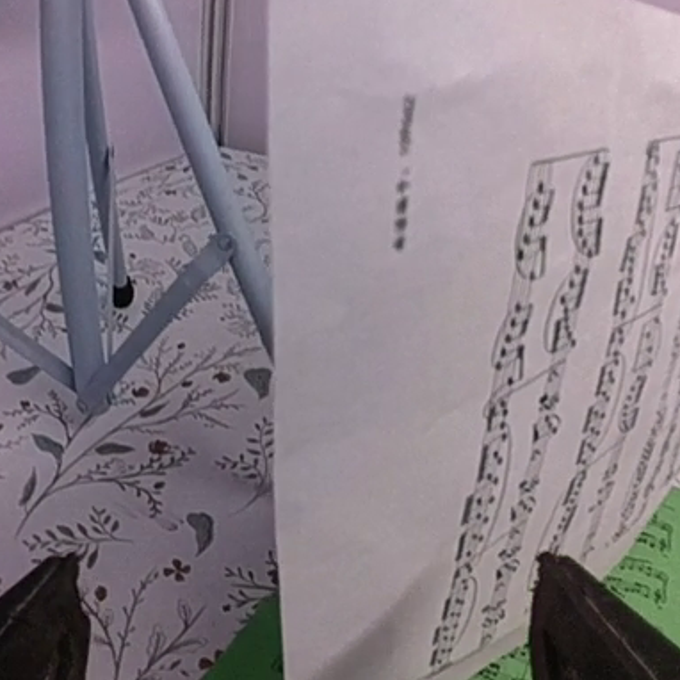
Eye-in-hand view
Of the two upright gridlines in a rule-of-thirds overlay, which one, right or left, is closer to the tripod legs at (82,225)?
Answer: left
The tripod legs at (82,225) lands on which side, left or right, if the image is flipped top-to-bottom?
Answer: left
